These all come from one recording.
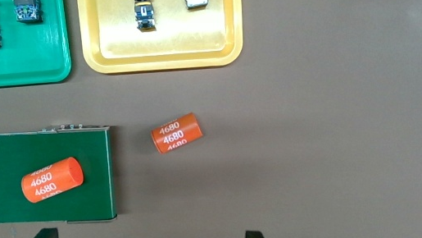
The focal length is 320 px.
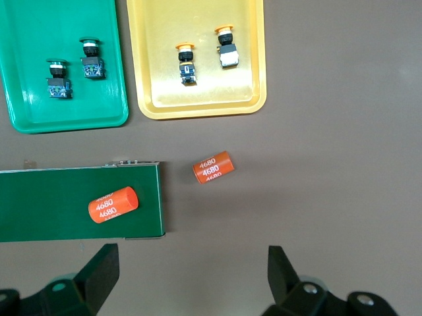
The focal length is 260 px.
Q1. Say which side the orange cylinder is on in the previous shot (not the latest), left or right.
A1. Left

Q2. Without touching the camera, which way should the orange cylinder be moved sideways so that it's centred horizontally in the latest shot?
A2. Right

